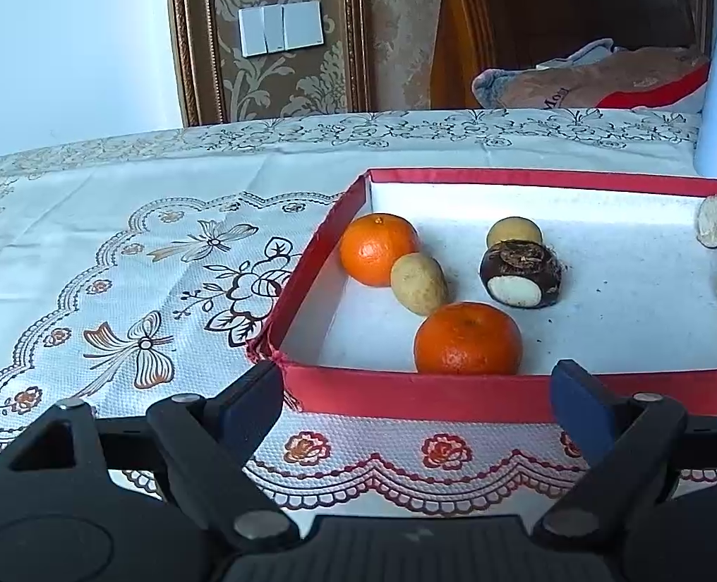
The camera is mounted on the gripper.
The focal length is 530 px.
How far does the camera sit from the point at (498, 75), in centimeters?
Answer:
111.7 cm
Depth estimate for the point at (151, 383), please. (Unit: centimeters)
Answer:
23.6 cm
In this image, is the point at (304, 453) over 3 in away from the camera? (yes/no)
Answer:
yes
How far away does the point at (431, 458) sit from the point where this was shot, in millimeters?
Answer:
190 mm
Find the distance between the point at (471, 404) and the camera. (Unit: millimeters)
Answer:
191 mm
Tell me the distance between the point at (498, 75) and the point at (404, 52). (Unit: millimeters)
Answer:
231 mm
